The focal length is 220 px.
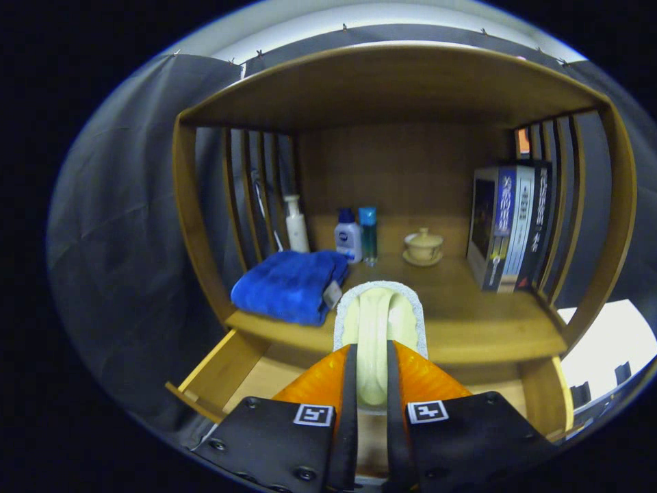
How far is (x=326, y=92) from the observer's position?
0.815 ft

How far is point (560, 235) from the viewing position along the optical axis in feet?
0.638

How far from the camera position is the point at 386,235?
54.2cm

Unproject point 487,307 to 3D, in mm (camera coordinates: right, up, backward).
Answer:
(249, -112, -278)

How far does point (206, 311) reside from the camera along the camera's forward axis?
34.34 inches

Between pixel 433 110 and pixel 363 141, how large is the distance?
7.61 inches

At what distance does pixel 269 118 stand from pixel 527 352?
597mm

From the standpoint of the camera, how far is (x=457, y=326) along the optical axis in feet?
0.853

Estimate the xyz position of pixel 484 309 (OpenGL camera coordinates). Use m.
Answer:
(0.241, -0.114, -0.278)

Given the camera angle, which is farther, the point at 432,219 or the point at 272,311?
the point at 432,219

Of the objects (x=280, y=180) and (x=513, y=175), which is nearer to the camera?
(x=513, y=175)

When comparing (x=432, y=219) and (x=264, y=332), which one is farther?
(x=432, y=219)

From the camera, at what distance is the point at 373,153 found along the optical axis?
47.5cm

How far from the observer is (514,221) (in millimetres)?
257

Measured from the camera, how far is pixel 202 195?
85.0 centimetres

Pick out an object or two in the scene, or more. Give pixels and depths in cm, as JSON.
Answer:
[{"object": "open drawer", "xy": [220, 377], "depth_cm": 28.6}, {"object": "pale slipper", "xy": [379, 322], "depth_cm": 13.7}, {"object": "blue towel", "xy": [289, 285], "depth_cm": 34.3}, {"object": "countertop", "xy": [475, 322], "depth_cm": 25.6}]

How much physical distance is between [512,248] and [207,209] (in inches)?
41.61

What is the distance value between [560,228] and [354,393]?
0.366 m
